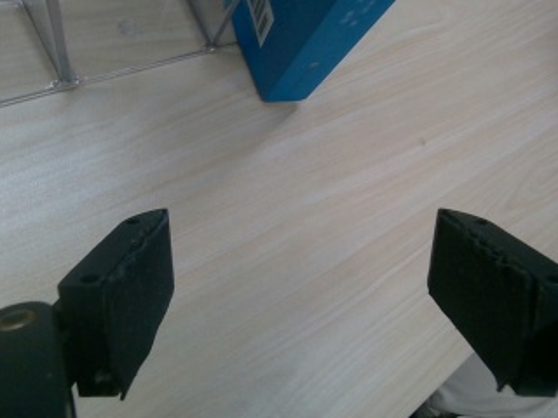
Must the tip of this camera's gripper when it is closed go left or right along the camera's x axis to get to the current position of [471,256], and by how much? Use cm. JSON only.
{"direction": "right", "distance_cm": 3.6}

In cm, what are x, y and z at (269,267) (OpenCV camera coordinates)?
(-0.5, 3.2, 20.8)

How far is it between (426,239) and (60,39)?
0.247 metres

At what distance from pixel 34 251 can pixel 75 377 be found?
11.7cm

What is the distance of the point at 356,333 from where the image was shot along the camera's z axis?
0.228 metres

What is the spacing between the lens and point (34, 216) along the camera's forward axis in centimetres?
16.0

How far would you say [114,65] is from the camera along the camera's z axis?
0.185m

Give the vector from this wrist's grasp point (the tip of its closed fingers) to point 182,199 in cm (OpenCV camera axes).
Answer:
(-5.6, -1.1, 7.9)

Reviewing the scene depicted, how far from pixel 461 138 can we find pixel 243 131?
181 mm

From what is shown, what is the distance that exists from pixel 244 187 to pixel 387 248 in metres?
0.105

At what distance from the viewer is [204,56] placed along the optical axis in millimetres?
208

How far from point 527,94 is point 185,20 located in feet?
1.010

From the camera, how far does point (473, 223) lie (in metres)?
0.089

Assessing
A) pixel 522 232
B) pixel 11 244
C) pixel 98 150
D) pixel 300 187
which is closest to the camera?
pixel 11 244

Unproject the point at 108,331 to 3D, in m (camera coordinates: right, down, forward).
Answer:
(-0.030, 0.021, 0.064)

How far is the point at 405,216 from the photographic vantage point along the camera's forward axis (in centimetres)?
25.9

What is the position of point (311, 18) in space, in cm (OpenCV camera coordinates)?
(1.4, -8.4, 16.5)

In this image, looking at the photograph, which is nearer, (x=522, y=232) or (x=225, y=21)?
(x=225, y=21)

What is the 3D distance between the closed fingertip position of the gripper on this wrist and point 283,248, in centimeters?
10.2

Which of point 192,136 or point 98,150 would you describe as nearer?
point 98,150

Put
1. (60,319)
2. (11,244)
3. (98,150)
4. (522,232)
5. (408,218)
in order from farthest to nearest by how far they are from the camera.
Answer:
(522,232)
(408,218)
(98,150)
(11,244)
(60,319)

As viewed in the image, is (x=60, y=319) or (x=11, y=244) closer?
(x=60, y=319)

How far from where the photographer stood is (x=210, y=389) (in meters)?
0.184

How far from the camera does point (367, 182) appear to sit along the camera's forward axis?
248 millimetres

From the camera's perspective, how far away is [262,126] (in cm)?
21.9

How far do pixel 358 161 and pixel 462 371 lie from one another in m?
0.293

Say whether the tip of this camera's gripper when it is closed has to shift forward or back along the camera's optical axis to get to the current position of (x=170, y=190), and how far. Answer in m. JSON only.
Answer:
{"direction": "forward", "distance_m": 0.076}
